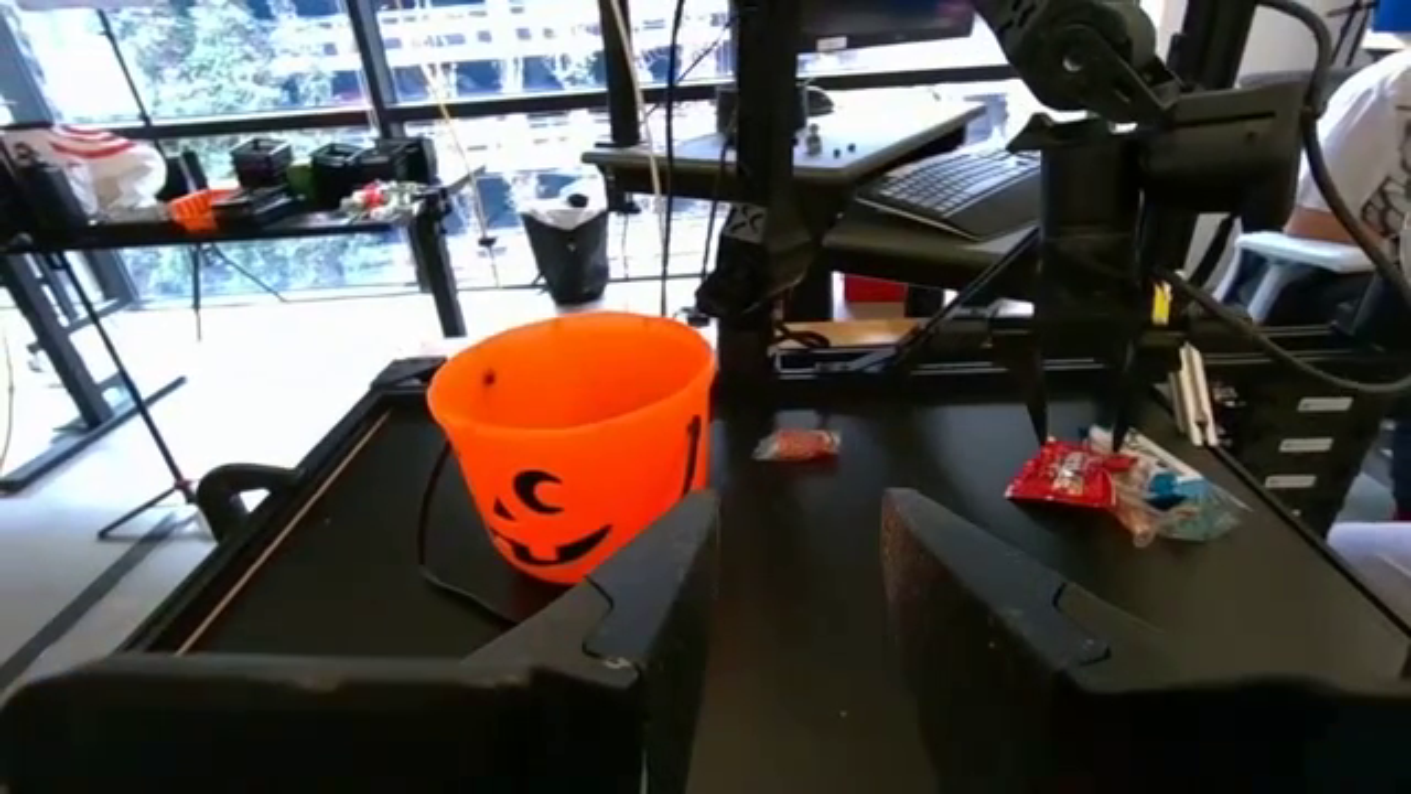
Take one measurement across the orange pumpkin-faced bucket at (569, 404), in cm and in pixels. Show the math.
Real span: about 15.9 cm
Opposite edges: (470, 490), (713, 374)
Apparent span = sqrt((713 - 470)^2 + (490 - 374)^2) = 269 px
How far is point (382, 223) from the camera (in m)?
1.79
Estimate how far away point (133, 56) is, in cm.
311.9
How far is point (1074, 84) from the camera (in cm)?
41.2
